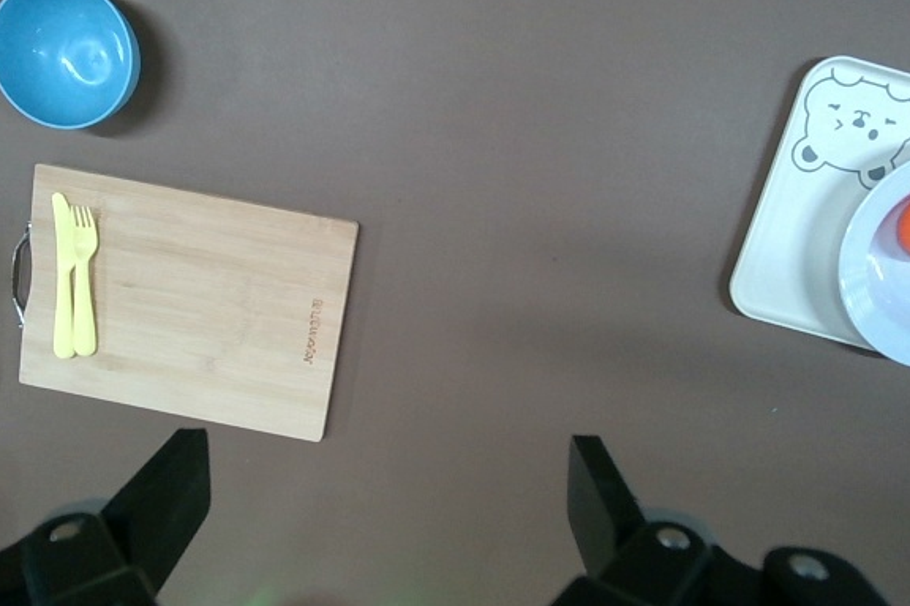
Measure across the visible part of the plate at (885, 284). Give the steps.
Physical size ≈ 17.7 cm
Edge pixels: (883, 179), (883, 354)
Apparent size = 354 - 179 = 175 px
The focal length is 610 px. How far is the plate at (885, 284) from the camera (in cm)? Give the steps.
Distance from the camera = focal length × physical size / apparent size = 610 × 17.7 / 175 = 61.7 cm
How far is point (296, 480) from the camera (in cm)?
66.9
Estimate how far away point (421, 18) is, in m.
0.591
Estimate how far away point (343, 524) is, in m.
0.676
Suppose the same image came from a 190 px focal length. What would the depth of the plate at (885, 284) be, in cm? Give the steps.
Distance from the camera = focal length × physical size / apparent size = 190 × 17.7 / 175 = 19.2 cm
